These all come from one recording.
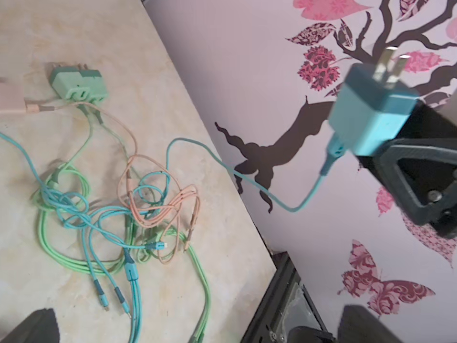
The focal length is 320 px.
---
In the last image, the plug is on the left.
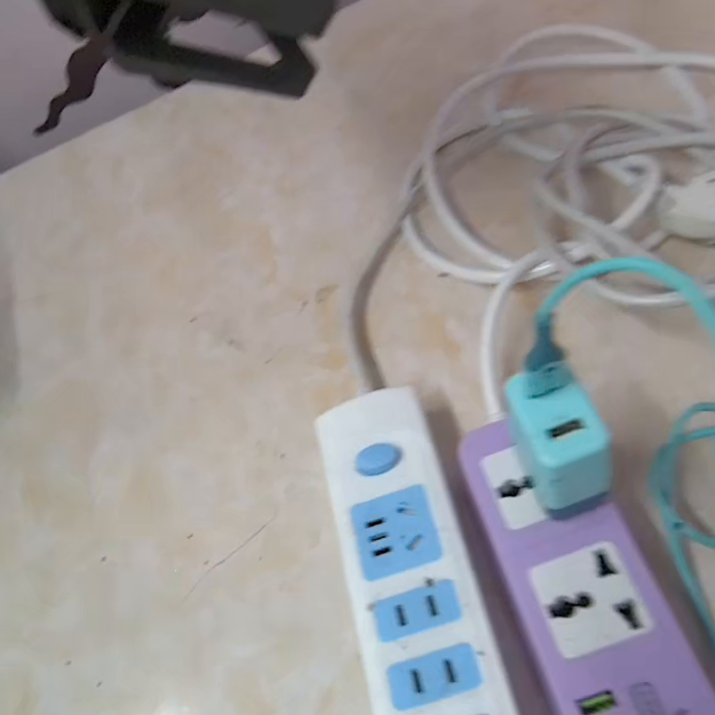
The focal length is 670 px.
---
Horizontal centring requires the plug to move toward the left.
